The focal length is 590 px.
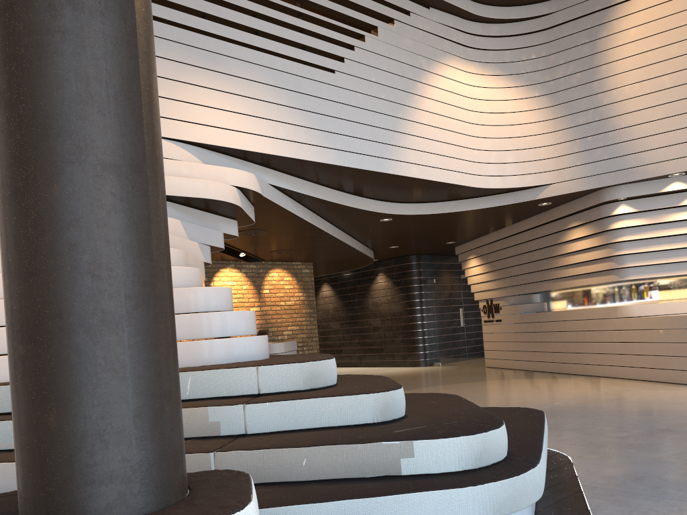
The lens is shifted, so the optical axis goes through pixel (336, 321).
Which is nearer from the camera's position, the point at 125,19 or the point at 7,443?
the point at 125,19

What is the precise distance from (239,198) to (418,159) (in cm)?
270

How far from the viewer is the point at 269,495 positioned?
260cm

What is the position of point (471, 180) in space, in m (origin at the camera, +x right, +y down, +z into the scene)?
(1.86, -1.94, 8.15)

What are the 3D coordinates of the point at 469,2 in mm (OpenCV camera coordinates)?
(1800, -4332, 8026)

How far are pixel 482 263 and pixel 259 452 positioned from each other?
10.2m

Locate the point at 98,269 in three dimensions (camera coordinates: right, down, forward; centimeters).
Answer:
(-51, -11, 127)

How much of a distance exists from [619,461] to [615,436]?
2.94 ft

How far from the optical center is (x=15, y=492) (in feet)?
5.18

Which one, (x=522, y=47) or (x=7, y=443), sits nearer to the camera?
(x=7, y=443)

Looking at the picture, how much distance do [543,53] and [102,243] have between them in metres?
8.64

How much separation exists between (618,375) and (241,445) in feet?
25.0

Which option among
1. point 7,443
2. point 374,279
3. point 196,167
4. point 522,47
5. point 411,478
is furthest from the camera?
point 374,279

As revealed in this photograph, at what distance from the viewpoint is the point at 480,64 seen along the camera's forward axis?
8.35 m

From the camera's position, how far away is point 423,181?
25.0 ft

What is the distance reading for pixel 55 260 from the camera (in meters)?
1.25

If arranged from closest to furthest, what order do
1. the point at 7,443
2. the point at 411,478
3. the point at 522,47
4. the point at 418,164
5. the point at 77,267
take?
the point at 77,267
the point at 411,478
the point at 7,443
the point at 418,164
the point at 522,47

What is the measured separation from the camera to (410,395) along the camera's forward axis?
170 inches

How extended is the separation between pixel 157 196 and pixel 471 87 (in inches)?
308

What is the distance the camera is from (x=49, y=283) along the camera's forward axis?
4.08 feet

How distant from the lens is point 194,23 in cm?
548

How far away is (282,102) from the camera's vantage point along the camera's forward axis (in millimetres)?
6094

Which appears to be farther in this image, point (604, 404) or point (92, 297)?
point (604, 404)
